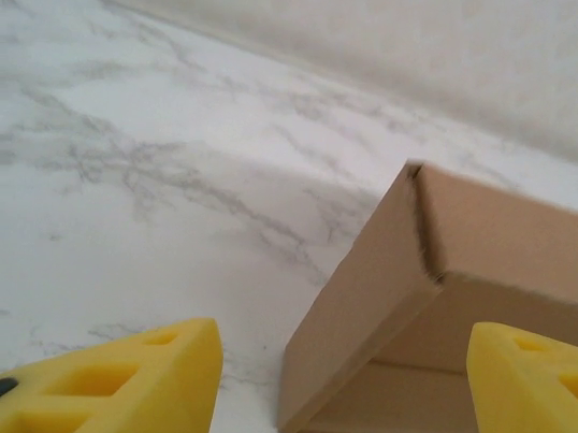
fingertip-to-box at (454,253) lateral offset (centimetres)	3 right
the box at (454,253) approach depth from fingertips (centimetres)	4
